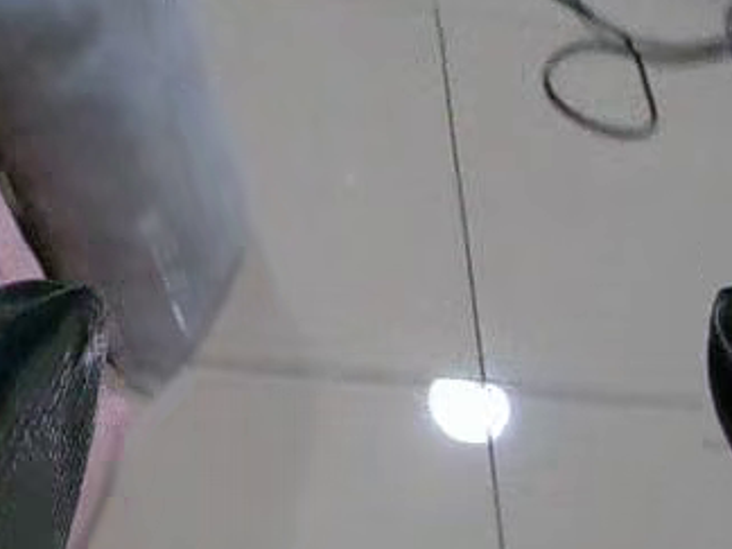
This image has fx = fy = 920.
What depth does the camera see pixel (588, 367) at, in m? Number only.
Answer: 0.847
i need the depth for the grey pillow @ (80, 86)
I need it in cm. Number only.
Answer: 54.4
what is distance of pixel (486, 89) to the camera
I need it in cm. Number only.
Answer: 104.9
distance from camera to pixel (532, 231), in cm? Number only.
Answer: 92.7
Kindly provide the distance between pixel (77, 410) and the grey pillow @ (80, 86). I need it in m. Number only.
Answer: 0.489
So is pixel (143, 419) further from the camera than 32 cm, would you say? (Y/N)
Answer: Y.
